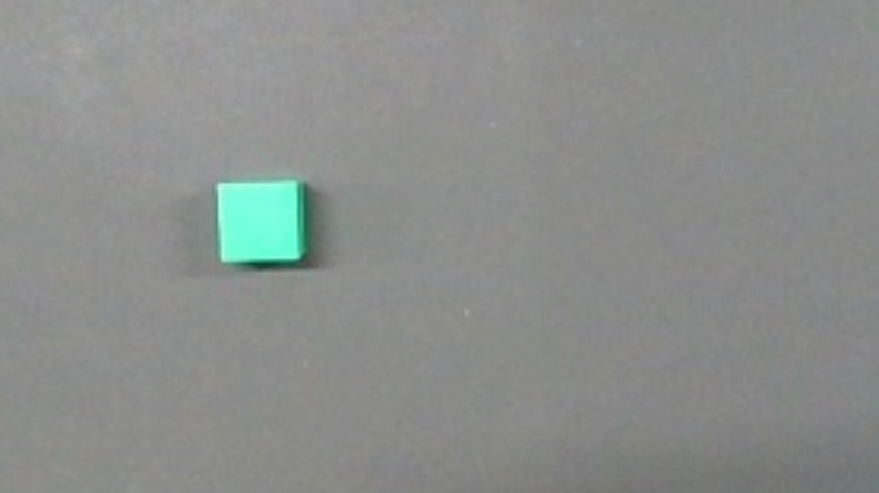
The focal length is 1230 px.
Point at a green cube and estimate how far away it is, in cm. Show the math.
Pixel: (264, 216)
Opposite edges: (219, 222), (305, 222)
Span in pixels = 305 - 219 = 86 px
Physical span ≈ 3.8 cm
Depth = focal length × physical span / span in pixels = 1230 × 3.8 / 86 = 54.3 cm
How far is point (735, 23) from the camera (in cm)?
56.6
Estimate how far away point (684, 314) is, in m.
0.582
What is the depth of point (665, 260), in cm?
57.9
